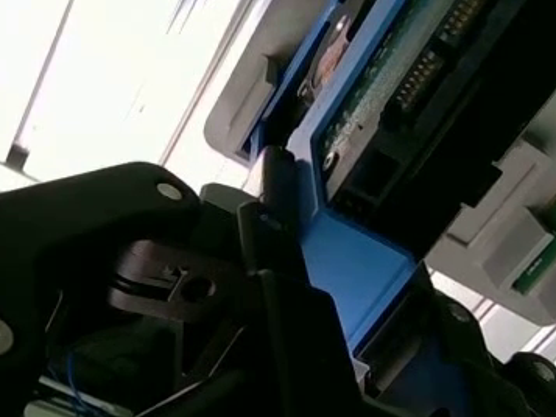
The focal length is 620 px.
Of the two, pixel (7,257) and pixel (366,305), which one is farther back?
Pixel (366,305).
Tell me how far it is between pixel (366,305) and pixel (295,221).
1 inch.
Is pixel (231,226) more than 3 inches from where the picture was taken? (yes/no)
Yes.
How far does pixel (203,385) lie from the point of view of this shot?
3 inches.
